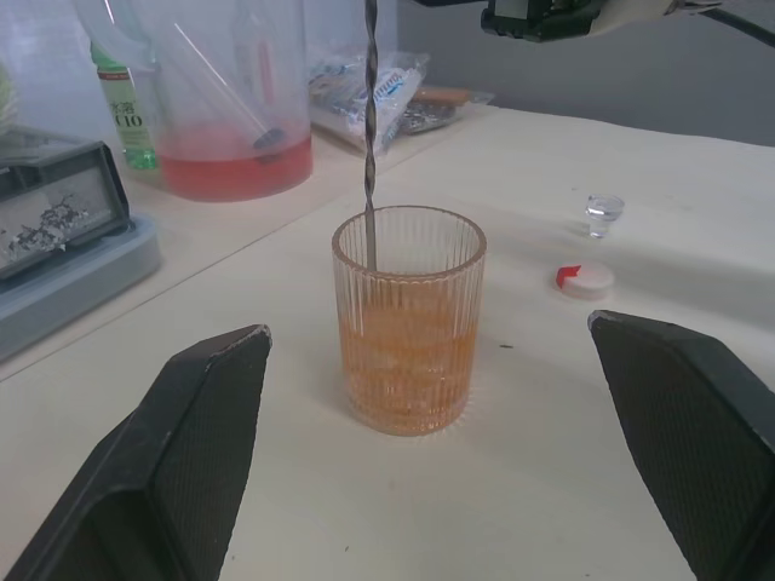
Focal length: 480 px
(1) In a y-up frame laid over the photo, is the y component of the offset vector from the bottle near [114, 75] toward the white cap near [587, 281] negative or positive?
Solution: negative
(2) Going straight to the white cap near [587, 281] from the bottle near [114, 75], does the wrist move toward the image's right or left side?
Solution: right
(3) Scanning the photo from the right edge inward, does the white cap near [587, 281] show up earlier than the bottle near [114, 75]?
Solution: yes
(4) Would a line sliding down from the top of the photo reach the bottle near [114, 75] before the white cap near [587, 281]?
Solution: yes
